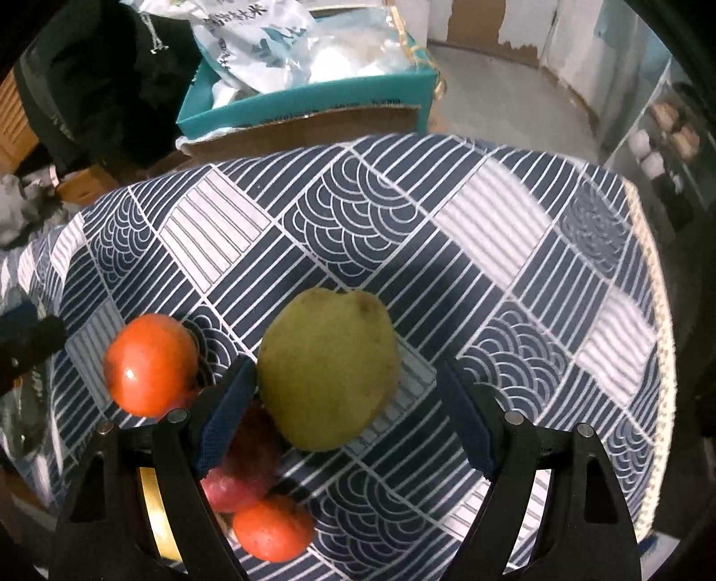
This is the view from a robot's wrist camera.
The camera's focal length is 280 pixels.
1. Tell me how far into the scene the red apple at (242, 465) sits, measured from the camera. I need it in centimetres. Just the number.
10.0
2. Is the green pear at (329, 367) in front of pixel (178, 260), as seen from the camera?
Yes.
3. How much distance separates the camera from pixel (511, 211) in centimetres? Just the number.
16.9
